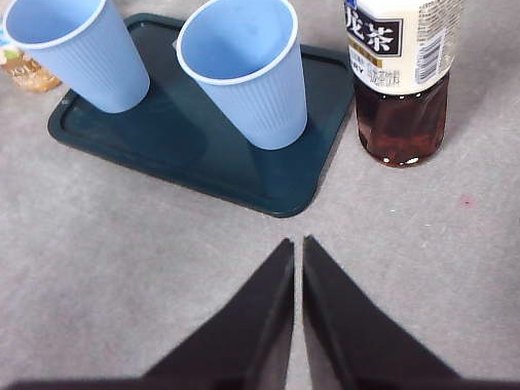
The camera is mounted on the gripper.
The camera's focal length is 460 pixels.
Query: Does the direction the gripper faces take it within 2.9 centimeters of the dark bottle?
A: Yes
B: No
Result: B
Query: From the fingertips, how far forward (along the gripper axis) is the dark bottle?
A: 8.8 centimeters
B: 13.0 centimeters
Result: B
